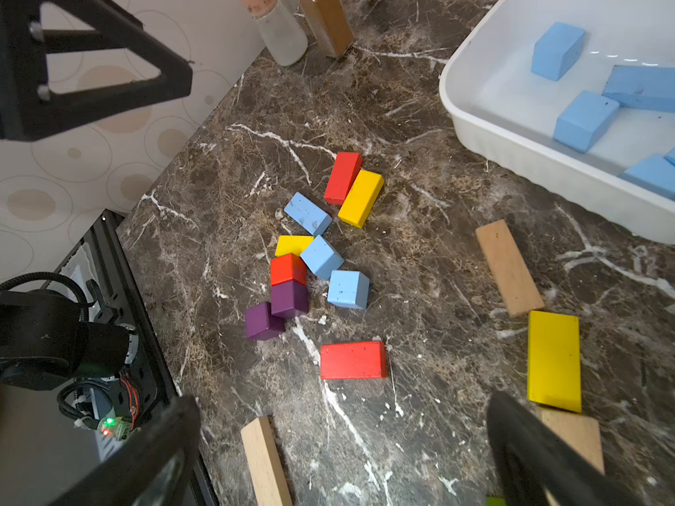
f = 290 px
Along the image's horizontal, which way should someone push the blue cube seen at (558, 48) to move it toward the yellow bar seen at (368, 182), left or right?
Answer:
Left.
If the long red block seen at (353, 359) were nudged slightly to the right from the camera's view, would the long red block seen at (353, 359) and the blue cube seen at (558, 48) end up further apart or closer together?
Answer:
Closer together.
